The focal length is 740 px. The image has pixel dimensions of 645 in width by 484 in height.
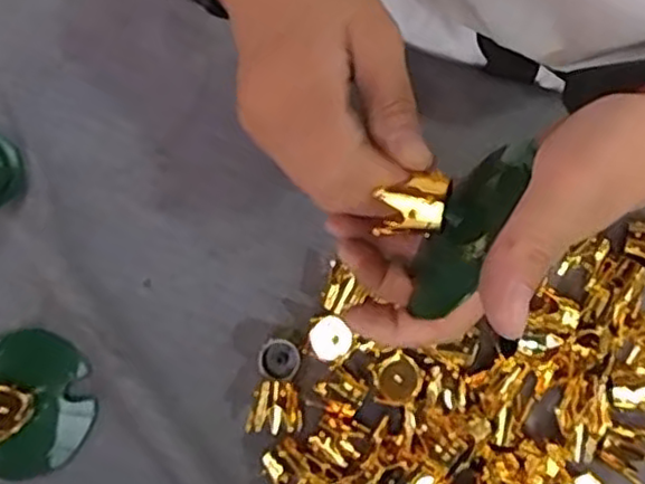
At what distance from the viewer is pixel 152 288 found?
437mm

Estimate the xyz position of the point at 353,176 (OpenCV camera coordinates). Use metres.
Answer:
(0.012, -0.023, 0.252)

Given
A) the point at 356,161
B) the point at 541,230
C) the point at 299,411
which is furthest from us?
the point at 299,411

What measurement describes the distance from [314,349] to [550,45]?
20.4cm

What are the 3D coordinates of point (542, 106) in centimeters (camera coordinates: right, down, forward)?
(13.2, -8.1, 42.4)

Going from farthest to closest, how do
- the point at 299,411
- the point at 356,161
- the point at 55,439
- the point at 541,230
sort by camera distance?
1. the point at 55,439
2. the point at 299,411
3. the point at 356,161
4. the point at 541,230

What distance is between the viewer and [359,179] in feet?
0.83

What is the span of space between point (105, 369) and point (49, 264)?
6.8 cm

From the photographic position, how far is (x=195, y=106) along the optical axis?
0.44 m

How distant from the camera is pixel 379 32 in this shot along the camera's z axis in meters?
0.28

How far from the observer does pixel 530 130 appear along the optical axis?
16.84 inches

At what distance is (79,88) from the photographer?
45.0 cm

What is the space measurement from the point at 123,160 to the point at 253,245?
0.300 ft

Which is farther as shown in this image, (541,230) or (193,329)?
(193,329)

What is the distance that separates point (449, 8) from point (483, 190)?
111 millimetres

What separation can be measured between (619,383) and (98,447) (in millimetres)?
288

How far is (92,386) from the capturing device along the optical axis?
443 millimetres

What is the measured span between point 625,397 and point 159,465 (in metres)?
0.26

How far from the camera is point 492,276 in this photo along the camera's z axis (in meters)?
0.22

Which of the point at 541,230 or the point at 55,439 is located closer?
the point at 541,230

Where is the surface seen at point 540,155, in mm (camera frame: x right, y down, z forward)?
(73, -29, 239)

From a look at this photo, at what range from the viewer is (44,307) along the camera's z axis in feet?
1.47

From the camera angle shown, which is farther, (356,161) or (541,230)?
(356,161)
